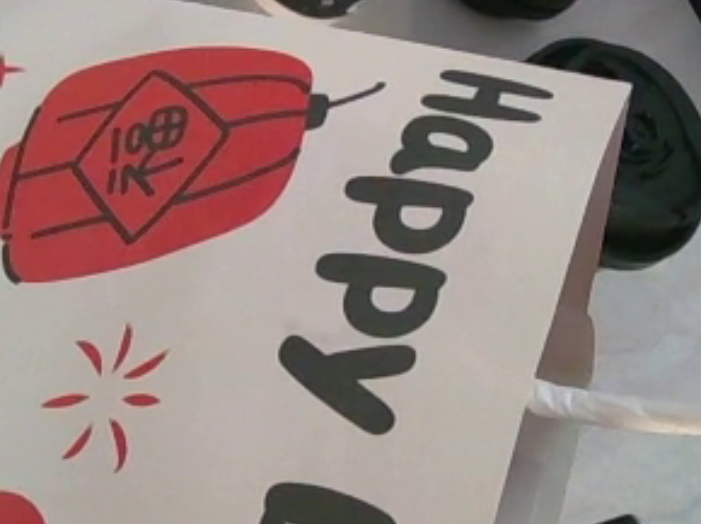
depth to the surface at <663, 312>:
48.2 centimeters
Euclidean distance the surface at <250, 334> to the surface at <540, 254>:
4.4 centimeters
the surface at <540, 254> observed depth:
13.6 centimeters
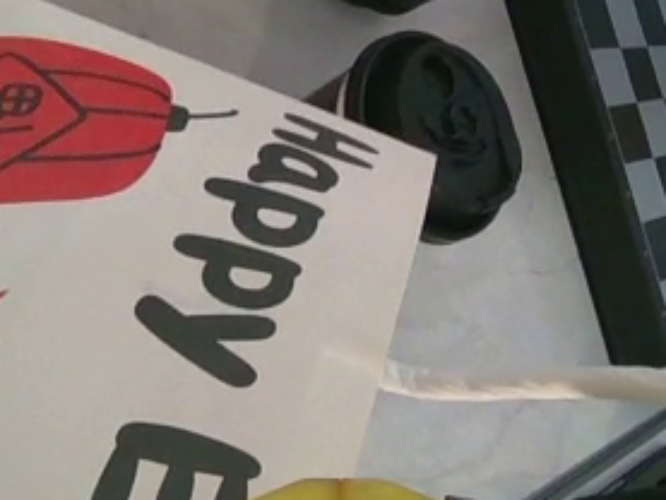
depth to the surface at <417, 145>:
35.6 centimeters
Euclidean distance the surface at <417, 145> to the surface at <542, 258>:
27.1 centimeters
the surface at <441, 453> observed depth:
50.7 centimeters
